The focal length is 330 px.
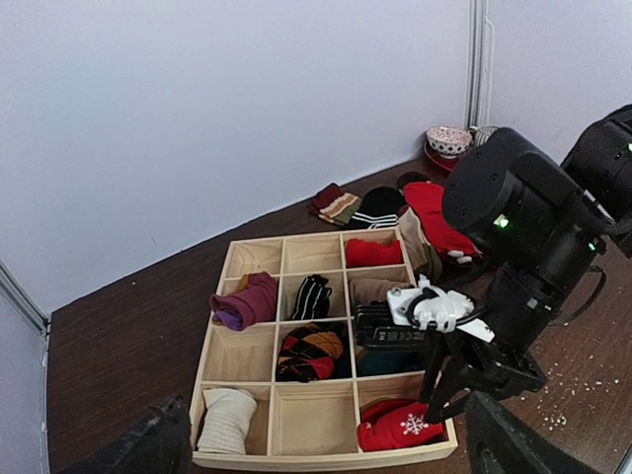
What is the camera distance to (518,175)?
0.158m

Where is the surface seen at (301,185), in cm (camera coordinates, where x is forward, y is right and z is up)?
(69.7, -5.0, 13.1)

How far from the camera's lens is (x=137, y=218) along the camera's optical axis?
538mm

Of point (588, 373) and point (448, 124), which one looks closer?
point (588, 373)

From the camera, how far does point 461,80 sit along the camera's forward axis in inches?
30.70

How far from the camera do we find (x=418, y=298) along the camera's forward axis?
21.3 cm

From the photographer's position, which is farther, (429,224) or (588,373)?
(429,224)

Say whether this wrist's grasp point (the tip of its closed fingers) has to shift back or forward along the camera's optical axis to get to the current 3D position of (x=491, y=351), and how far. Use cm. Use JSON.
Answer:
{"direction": "forward", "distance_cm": 10.5}

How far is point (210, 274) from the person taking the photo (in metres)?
0.549

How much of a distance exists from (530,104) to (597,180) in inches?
28.15

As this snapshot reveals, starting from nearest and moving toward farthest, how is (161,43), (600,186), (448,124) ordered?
(600,186) → (161,43) → (448,124)

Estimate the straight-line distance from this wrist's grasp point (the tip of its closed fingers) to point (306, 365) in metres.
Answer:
0.248

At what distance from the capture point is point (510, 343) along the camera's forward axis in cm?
20.5

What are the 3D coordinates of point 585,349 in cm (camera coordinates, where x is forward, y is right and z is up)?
(35.0, 36.2, -14.2)

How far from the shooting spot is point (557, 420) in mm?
290

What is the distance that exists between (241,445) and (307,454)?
0.072 metres

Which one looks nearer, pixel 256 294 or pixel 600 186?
pixel 600 186

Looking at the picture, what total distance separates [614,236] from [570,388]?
0.915 feet

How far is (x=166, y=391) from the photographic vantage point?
377 mm

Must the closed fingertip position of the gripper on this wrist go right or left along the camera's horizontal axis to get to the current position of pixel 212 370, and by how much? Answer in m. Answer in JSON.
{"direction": "left", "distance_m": 0.140}

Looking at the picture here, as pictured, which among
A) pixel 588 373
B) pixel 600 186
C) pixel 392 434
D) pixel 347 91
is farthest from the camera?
pixel 347 91

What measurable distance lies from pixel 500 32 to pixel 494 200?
0.826 m

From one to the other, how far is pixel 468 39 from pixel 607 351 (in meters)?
0.800

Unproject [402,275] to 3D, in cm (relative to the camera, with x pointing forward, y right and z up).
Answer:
(45.2, 10.7, -3.9)

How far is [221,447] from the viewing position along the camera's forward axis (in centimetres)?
28.0

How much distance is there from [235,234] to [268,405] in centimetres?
36.1

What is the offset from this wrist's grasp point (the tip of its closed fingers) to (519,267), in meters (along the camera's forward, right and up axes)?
(0.103, 0.129, 0.039)
